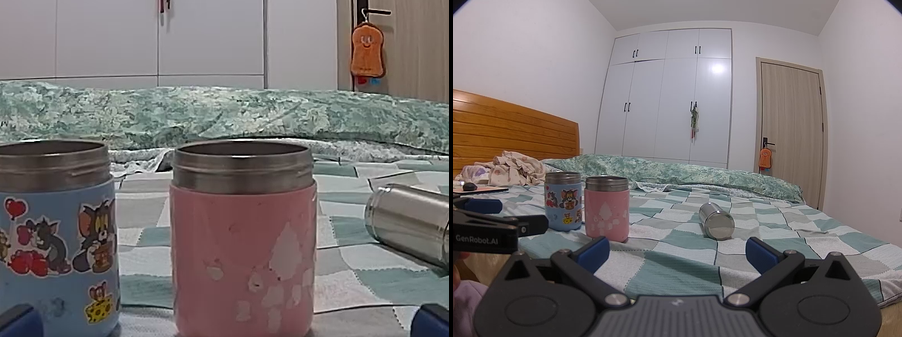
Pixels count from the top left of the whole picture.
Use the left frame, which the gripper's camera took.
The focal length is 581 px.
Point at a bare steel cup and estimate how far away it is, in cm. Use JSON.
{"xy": [437, 228], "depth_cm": 46.5}
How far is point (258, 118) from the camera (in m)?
1.171
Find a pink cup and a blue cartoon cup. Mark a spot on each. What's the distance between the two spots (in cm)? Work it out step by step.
Pink cup: at (244, 242), depth ≈ 29.0 cm
Blue cartoon cup: at (47, 246), depth ≈ 28.9 cm
Gap in the image plane ≈ 10.2 cm
Depth gap = 29.0 − 28.9 = 0.1 cm
Distance = √(gap in the image plane² + depth gap²) = √(10.2² + 0.1²) = 10.2 cm
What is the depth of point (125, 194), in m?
0.837
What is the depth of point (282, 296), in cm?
29.7
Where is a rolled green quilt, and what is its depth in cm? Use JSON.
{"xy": [154, 114], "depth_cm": 120.6}
